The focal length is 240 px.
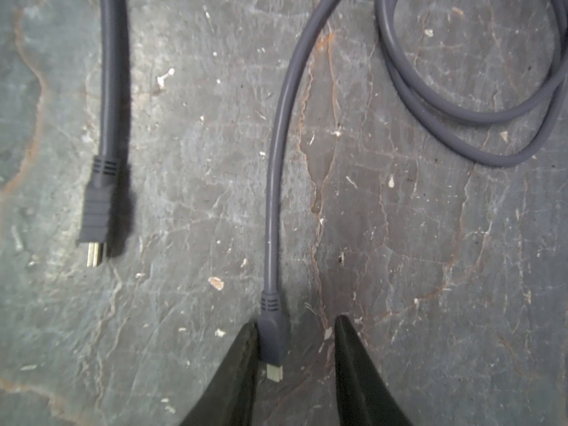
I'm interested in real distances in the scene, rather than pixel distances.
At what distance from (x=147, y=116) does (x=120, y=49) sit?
23mm

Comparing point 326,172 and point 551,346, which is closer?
point 326,172

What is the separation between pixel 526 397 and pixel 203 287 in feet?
0.648

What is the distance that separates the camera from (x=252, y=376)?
8.8 centimetres

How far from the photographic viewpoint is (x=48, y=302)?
0.085 meters

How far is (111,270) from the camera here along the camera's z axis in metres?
0.089

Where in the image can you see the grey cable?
(276, 165)

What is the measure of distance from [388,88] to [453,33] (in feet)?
0.159

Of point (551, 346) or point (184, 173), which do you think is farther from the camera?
point (551, 346)

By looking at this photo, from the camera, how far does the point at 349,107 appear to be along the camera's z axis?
10.5 centimetres

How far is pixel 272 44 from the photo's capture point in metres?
0.096

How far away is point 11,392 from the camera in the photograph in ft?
0.277

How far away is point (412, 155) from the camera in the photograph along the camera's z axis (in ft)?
0.373

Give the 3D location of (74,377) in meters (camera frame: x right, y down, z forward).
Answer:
(-0.074, 0.054, 0.088)

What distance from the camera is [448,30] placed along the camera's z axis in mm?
115

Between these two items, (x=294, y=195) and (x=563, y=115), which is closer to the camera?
(x=294, y=195)

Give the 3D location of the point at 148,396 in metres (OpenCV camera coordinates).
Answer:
(-0.051, 0.065, 0.094)

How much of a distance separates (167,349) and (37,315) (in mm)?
43
